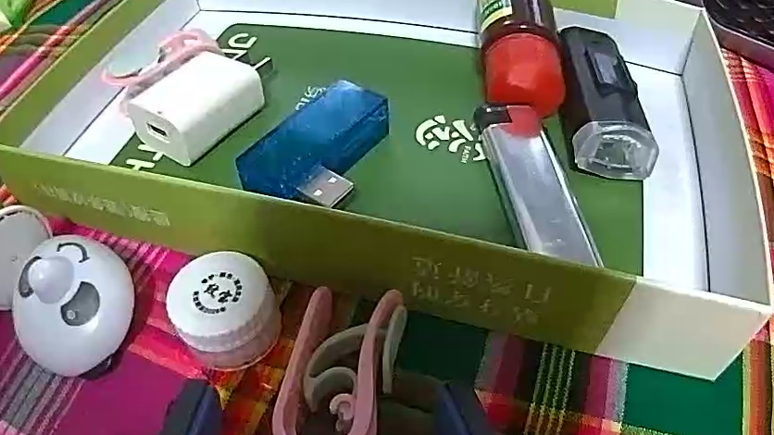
Prompt: To pan the camera from the pink clip toward the black torch, which way should it not turn, left or right?
Response: Left

Prompt: To drag a selection box from the center of the red-capped bottle near 520,48 to the center of the white cap near 223,312 in top-origin pixel coordinates, would the y displacement be negative or positive?
Response: Positive

Prompt: Looking from the camera, on which side of the black torch would you find the white cap near 223,312, left or right?
Response: Left

Prompt: If one sentence says the white charger is not left of centre and another says the white charger is not right of centre, which sentence is wrong, the first or the second?
Response: The first

Prompt: If you packed items into a bag while scanning the picture left to right, would the red-capped bottle near 520,48 go in after the white charger?
Response: Yes

Prompt: In a left-right mirrored copy of the photo, which side of the pink clip is the red-capped bottle near 520,48 on, right or left?
Response: Left

